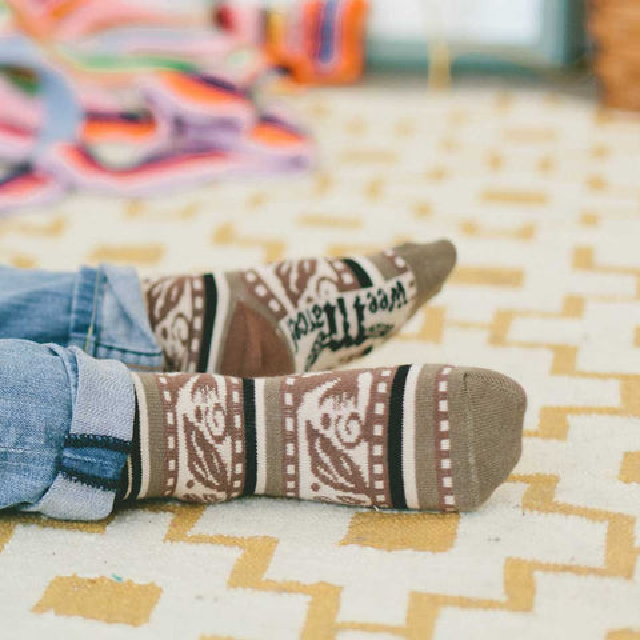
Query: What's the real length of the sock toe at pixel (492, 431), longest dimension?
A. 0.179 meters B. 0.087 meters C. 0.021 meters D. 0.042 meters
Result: B
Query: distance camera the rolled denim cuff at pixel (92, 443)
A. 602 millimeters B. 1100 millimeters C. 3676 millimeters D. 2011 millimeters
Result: B
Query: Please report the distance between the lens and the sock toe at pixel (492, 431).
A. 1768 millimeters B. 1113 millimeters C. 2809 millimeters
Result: B
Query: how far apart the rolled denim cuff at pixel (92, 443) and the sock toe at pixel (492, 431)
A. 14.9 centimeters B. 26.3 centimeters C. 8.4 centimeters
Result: B
